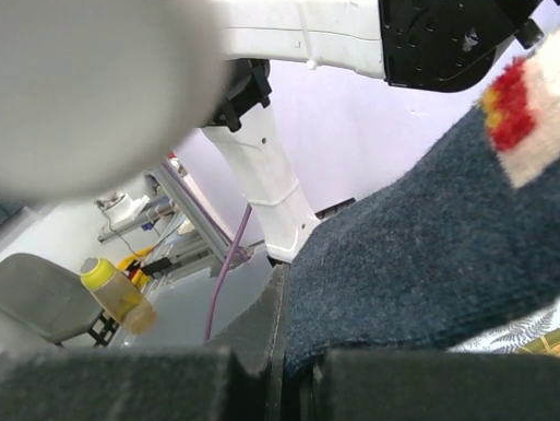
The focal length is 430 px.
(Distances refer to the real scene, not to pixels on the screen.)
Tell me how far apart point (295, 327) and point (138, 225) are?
1438mm

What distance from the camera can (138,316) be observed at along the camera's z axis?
3.003 ft

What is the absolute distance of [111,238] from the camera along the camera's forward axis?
4.835ft

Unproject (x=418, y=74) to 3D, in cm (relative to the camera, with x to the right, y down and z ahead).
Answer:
(8.1, -7.9, 24.8)

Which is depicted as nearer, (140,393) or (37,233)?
(140,393)

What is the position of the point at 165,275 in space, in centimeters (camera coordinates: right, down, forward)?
(-28.5, 16.1, 108.0)

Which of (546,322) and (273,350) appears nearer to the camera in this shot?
(273,350)

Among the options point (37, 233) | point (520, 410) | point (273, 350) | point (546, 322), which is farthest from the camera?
point (37, 233)

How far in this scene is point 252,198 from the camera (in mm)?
501

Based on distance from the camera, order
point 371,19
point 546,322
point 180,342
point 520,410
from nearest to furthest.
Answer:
point 520,410, point 371,19, point 546,322, point 180,342

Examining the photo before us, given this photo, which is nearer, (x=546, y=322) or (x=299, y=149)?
(x=546, y=322)

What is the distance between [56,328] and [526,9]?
2396mm

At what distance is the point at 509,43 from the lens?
21.1 centimetres

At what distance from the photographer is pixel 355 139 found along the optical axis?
80.4 cm

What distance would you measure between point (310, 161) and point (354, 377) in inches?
32.18

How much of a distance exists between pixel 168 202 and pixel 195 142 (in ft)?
1.97

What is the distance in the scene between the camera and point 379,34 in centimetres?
25.1

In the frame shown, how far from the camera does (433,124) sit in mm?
766

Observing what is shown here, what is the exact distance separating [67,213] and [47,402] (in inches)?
119.74

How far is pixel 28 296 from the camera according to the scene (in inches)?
84.81

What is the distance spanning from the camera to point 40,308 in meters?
2.16

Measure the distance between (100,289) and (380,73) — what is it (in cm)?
75.5

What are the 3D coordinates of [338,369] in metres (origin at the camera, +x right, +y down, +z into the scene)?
(0.005, 0.013, 0.034)
